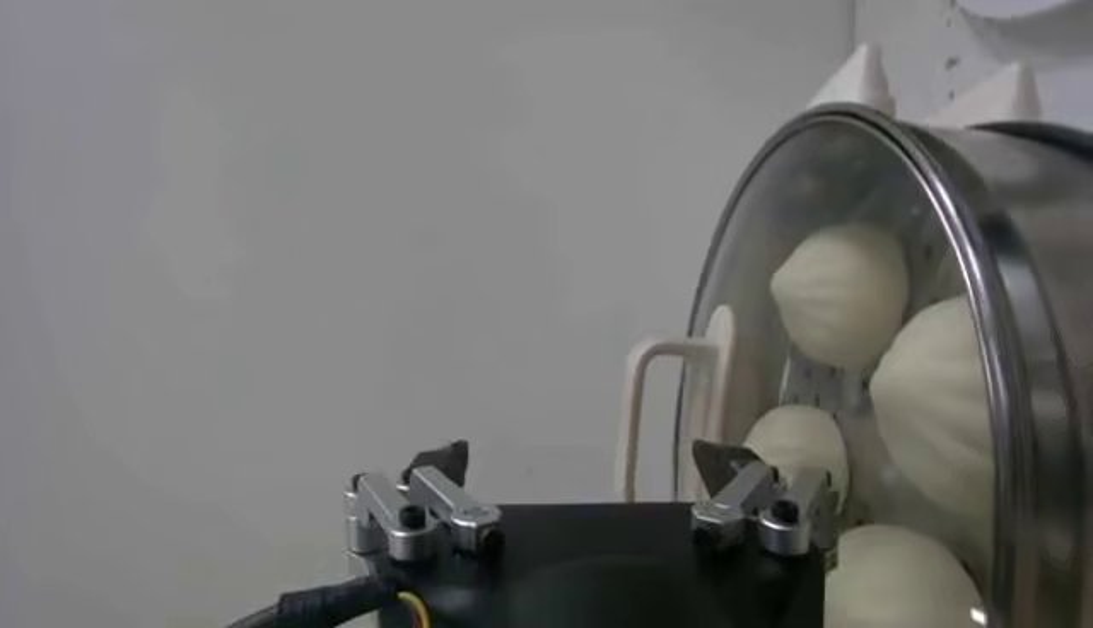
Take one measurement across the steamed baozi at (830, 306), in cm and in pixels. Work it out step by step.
Real size ≈ 7.0 cm
Endpoints: (794, 343), (896, 242)
Size in the image = √((896 − 794)² + (343 − 242)²) = 144 px
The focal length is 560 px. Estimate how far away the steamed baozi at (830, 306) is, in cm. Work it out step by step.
Distance from the camera = focal length × real size / size in the image = 560 × 7.0 / 144 = 27.2 cm
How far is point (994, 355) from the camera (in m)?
0.131
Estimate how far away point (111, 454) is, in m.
0.553
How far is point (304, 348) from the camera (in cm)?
57.7
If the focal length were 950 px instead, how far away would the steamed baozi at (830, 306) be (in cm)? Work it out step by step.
Distance from the camera = focal length × real size / size in the image = 950 × 7.0 / 144 = 46.2 cm
